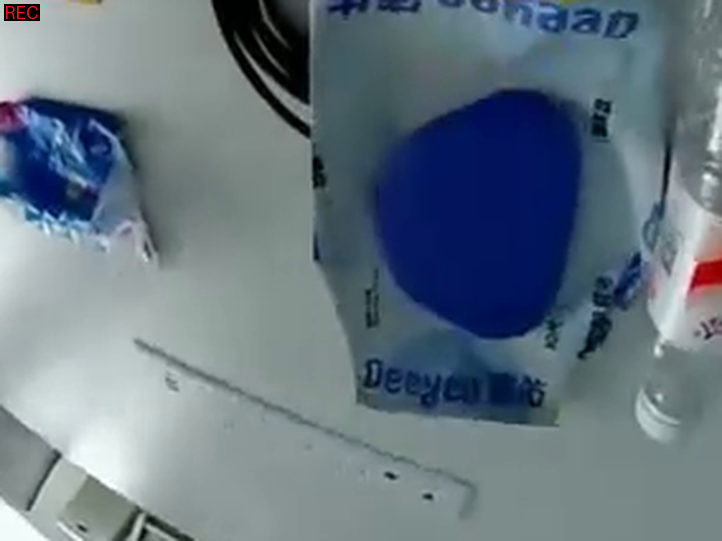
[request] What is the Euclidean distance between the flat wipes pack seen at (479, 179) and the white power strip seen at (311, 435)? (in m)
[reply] 0.265
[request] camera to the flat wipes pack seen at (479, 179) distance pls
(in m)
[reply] 0.179
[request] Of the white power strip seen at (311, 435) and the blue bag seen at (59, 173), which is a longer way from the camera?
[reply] white power strip
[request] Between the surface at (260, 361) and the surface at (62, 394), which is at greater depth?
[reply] surface at (62, 394)
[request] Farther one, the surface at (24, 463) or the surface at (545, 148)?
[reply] surface at (24, 463)
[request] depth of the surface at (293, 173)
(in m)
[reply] 0.236
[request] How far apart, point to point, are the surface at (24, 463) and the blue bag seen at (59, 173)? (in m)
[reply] 1.223
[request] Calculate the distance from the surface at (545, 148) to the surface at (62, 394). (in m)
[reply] 0.691
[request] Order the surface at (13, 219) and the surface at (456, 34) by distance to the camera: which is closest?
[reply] surface at (456, 34)
